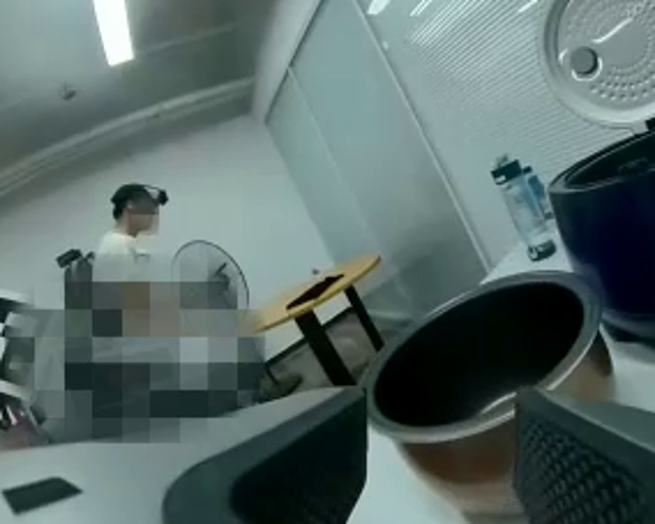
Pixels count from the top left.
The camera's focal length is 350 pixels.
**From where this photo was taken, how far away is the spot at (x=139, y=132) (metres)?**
The estimated depth of the spot at (x=139, y=132) from the camera is 3.49 m.

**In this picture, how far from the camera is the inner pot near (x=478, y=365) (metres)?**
The range from the camera to the inner pot near (x=478, y=365) is 0.38 m.

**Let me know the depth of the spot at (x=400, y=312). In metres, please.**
From where the picture was taken, the spot at (x=400, y=312) is about 3.07 m away.

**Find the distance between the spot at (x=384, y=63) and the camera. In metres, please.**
In camera coordinates, the spot at (x=384, y=63) has a depth of 1.73 m.

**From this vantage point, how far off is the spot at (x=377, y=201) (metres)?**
The range from the camera to the spot at (x=377, y=201) is 2.48 m.

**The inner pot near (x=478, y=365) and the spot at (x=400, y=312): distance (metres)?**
A straight line from the inner pot near (x=478, y=365) to the spot at (x=400, y=312) would be 2.75 m long.

